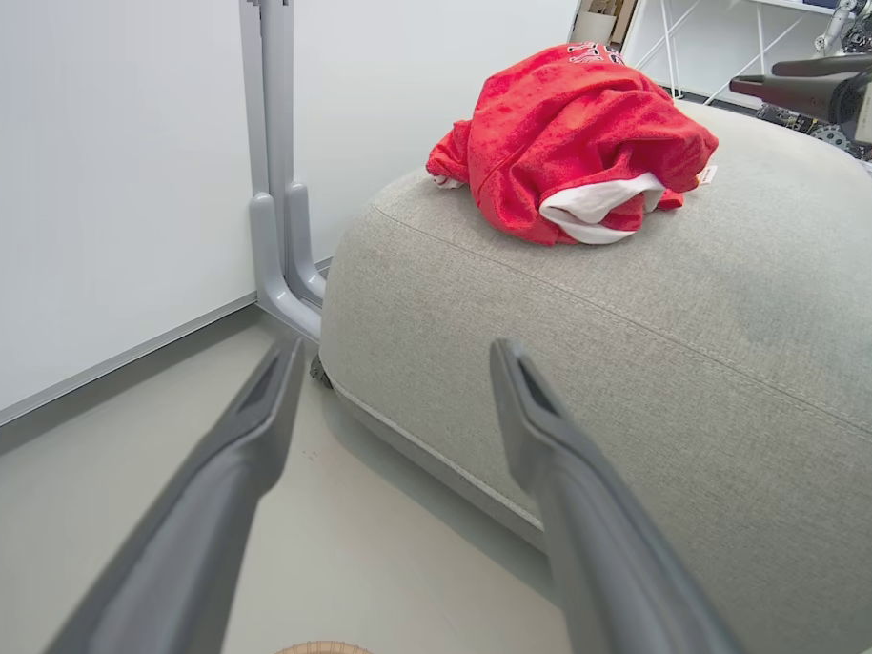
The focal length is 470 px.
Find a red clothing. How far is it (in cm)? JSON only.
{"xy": [579, 151], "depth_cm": 35.8}
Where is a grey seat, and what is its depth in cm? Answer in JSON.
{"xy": [737, 346], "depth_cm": 32.3}
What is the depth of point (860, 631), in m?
0.32
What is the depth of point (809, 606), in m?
0.32
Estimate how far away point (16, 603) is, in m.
0.45
